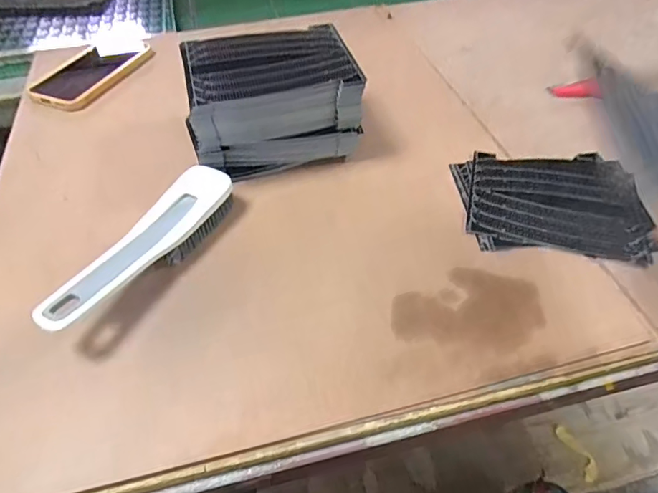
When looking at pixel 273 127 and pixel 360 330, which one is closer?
pixel 360 330

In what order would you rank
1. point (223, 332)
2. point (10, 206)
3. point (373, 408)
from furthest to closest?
point (10, 206)
point (223, 332)
point (373, 408)

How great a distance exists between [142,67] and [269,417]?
50.6 centimetres

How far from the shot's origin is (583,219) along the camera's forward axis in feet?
1.466

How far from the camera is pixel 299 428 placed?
327mm

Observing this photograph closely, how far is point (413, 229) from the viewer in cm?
44.6

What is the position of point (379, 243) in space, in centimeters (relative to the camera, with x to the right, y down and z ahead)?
(4.6, -0.2, 43.4)

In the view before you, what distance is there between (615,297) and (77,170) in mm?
525

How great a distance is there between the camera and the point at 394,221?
45.4 centimetres

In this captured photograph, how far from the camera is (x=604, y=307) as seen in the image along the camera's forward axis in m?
0.388

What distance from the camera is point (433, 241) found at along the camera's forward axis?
17.12 inches

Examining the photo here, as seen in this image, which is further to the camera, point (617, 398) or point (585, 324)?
point (617, 398)

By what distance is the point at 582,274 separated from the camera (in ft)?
1.354

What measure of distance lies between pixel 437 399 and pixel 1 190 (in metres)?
0.454

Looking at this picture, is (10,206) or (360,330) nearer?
(360,330)

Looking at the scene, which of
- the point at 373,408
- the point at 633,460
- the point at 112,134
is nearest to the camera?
the point at 373,408

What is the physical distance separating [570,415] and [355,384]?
67.8 cm

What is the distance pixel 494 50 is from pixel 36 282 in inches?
23.84

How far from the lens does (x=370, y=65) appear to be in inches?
25.56

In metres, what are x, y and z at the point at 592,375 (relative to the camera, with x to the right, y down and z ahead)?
(0.197, 0.096, 0.359)

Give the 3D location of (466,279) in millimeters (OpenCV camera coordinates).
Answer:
(116, 28, 406)

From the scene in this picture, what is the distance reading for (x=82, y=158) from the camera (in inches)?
20.22

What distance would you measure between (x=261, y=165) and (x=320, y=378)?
242 mm
